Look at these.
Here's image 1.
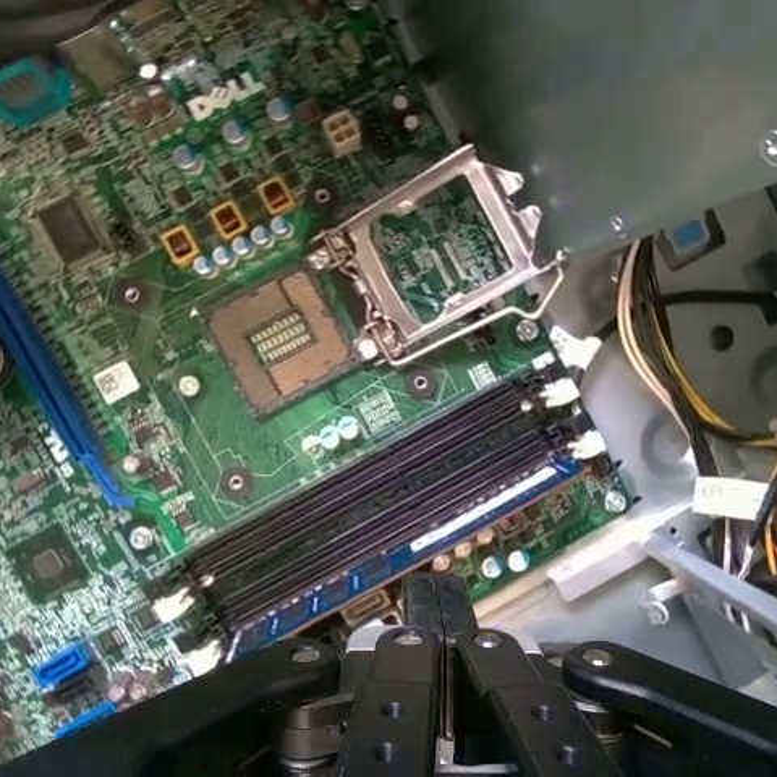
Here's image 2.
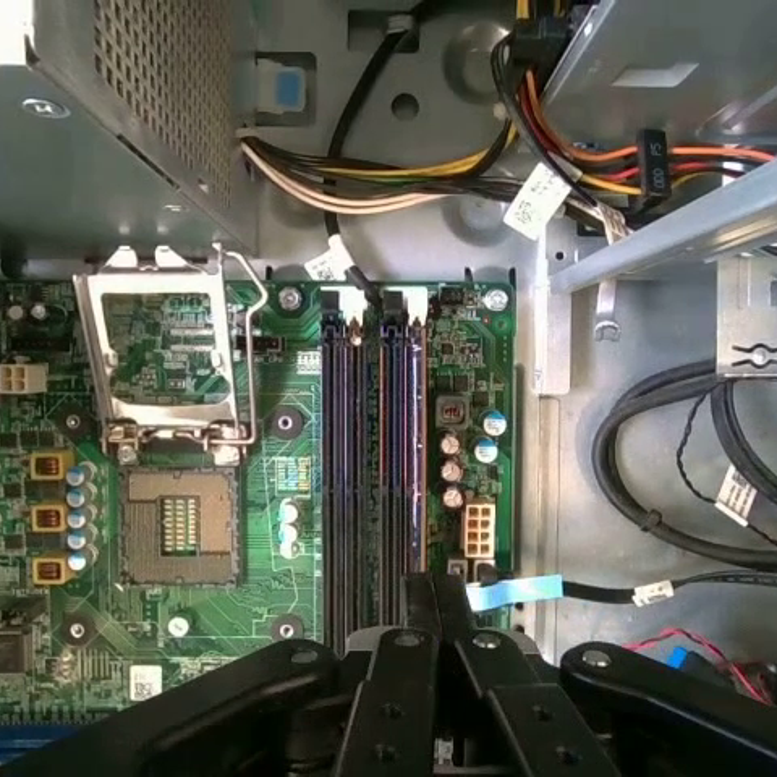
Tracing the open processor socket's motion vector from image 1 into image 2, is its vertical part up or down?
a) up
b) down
b
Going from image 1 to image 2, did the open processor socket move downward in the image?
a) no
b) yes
b
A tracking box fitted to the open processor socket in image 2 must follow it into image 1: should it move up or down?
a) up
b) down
a
